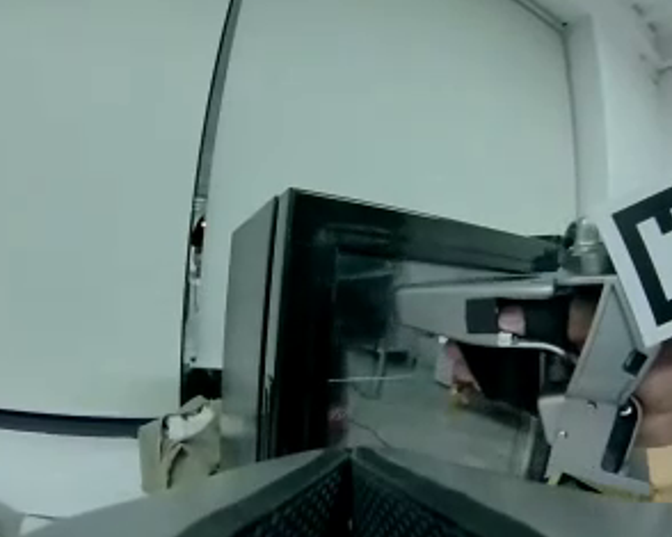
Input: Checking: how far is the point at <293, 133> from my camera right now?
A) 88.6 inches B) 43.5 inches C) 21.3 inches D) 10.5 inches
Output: B
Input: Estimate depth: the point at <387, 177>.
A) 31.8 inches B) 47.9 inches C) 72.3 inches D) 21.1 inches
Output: B
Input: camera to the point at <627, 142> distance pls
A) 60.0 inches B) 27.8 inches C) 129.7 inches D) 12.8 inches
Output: A
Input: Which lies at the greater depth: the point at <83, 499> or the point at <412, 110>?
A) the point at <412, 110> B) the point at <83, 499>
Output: A
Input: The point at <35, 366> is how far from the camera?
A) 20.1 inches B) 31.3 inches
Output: B
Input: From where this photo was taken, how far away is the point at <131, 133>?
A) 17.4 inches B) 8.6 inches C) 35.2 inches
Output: C
